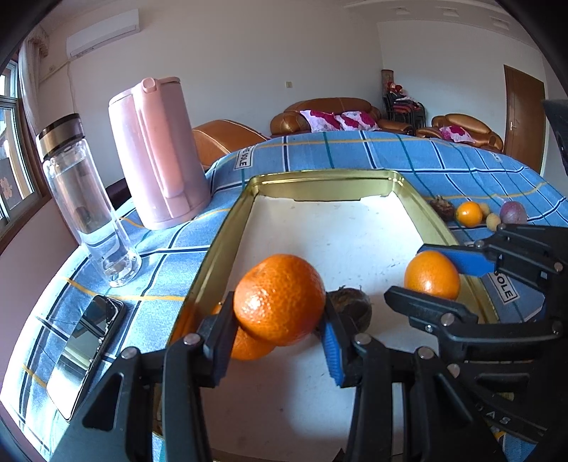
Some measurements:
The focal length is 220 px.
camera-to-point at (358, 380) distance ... 6.2 centimetres
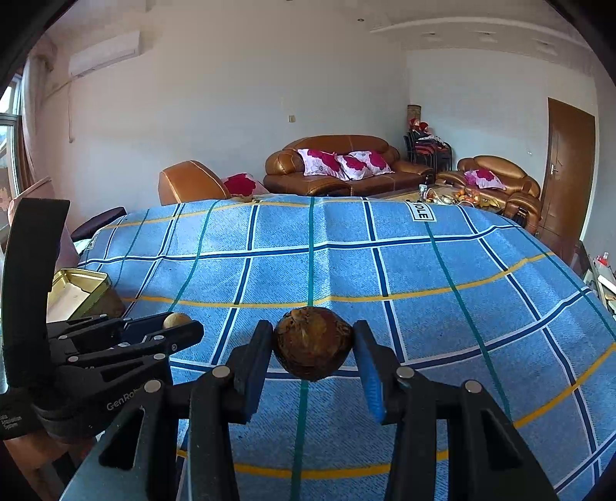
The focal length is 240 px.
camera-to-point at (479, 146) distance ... 265.7 centimetres
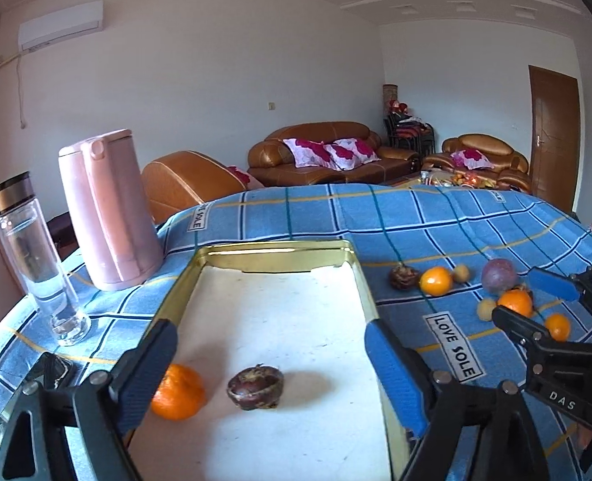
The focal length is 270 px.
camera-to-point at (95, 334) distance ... 24.6 centimetres
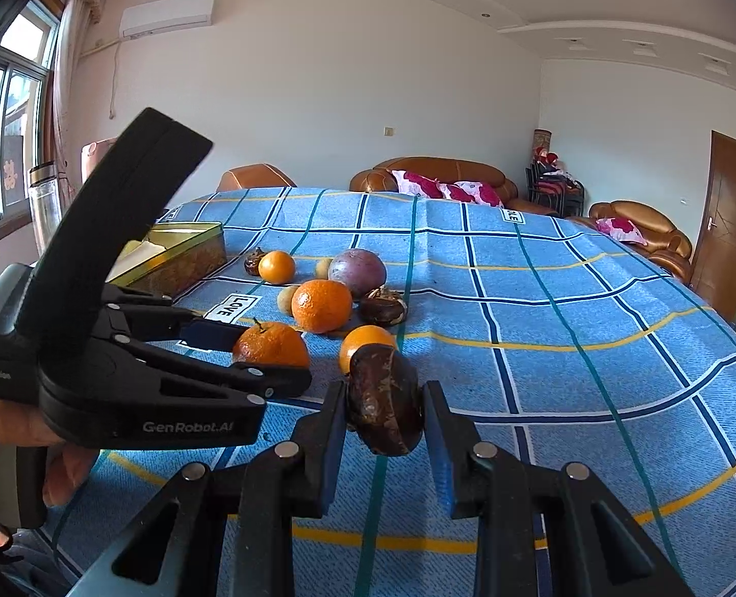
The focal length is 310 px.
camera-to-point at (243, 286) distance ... 32.0 centimetres
